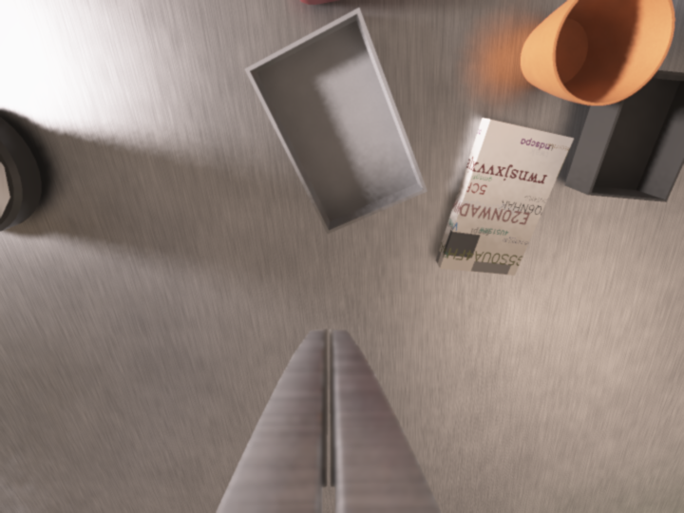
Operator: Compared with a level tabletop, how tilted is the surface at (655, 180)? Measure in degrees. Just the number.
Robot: 90
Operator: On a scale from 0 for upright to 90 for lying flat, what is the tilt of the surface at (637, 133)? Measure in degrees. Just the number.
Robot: 90
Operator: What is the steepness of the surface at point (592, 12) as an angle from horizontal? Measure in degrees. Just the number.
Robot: 79
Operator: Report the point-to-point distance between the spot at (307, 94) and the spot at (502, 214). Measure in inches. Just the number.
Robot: 6
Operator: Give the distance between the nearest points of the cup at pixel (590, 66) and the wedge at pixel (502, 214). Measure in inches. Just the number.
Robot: 1
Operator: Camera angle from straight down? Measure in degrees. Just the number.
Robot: 23
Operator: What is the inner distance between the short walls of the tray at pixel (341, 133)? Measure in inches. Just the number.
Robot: 4
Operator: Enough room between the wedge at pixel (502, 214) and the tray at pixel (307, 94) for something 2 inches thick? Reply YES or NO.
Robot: NO.
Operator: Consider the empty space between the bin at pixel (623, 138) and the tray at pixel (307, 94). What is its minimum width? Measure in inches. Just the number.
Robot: 4
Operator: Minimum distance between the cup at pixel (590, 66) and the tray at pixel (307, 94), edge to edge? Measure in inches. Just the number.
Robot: 3
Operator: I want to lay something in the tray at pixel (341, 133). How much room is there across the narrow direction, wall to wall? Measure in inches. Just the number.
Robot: 3
